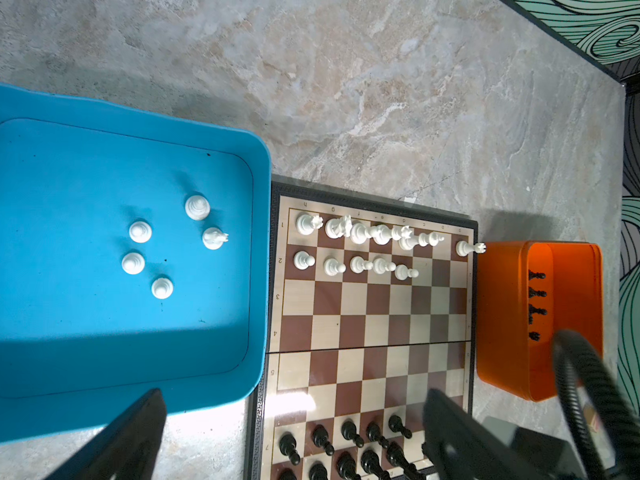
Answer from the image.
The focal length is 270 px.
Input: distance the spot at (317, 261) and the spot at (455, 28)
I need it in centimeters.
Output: ~36.0 centimeters.
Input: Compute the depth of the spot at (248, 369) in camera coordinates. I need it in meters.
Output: ~0.214 meters.
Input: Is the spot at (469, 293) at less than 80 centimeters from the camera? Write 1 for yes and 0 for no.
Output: 1
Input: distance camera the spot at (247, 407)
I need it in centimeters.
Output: ~23.9 centimeters.
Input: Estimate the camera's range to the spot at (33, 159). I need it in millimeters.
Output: ~172 millimeters.
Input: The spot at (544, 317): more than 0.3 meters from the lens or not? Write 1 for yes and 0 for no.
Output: 1
